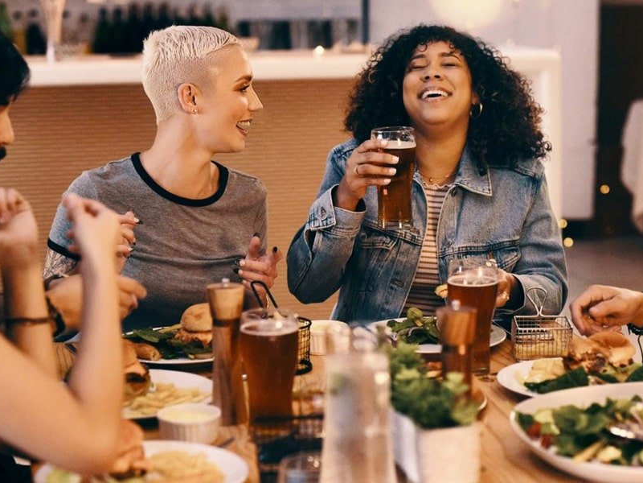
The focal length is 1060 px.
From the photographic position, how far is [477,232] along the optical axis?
269 cm

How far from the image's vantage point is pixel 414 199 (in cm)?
275

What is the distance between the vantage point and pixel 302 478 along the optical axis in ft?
4.44

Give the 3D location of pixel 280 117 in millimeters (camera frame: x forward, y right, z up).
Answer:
(3997, -153, 466)

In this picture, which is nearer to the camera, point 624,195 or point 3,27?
point 3,27

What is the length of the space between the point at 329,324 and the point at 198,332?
30 cm

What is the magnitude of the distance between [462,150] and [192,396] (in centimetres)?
125

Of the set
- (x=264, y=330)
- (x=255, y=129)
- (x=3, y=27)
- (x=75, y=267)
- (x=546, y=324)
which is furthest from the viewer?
(x=3, y=27)

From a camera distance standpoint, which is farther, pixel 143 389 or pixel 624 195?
pixel 624 195

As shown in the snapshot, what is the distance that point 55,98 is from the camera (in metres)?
3.84

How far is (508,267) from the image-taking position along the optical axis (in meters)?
2.66

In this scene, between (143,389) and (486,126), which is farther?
(486,126)

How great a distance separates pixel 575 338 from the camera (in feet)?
6.55

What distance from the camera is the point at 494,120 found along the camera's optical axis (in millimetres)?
2789

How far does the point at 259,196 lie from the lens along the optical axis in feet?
9.25

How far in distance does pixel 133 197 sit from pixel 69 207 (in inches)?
42.7

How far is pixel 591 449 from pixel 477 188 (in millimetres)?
1267

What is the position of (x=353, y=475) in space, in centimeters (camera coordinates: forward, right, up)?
(136, 4, -30)

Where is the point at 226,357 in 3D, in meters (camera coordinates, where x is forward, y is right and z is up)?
(1.73, -0.16, -0.19)

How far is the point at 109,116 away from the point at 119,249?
5.54 feet

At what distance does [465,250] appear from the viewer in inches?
105

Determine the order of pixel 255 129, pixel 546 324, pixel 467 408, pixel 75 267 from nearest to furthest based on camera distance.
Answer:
pixel 467 408
pixel 546 324
pixel 75 267
pixel 255 129

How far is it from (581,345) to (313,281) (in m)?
0.90
